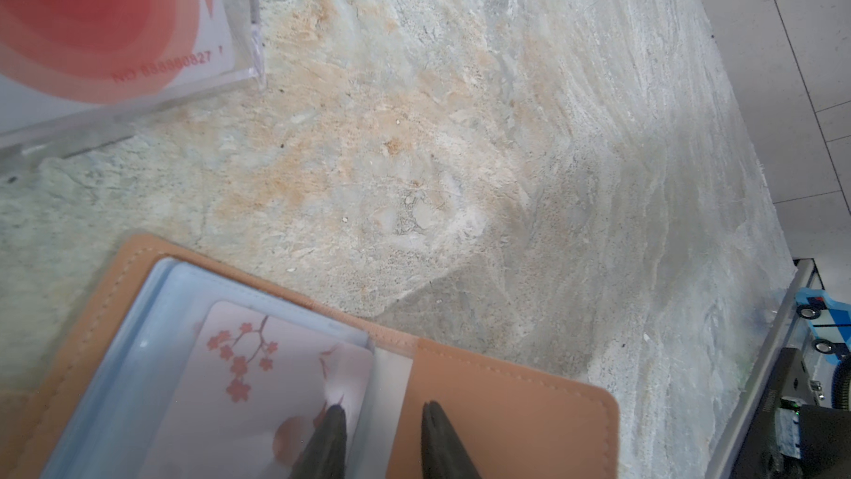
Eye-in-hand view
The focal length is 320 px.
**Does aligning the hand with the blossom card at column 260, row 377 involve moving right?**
no

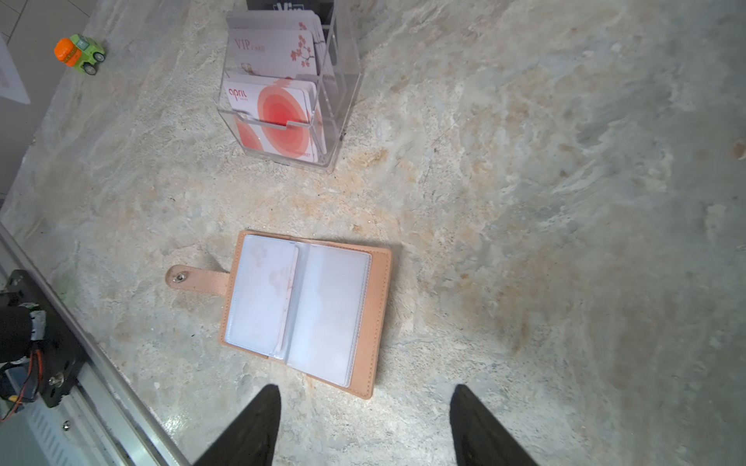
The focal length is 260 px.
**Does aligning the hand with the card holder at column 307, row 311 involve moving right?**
no

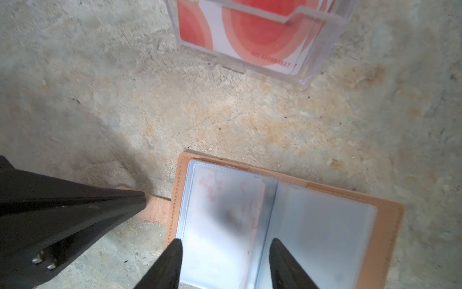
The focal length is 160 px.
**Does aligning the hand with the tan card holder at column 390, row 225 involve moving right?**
yes

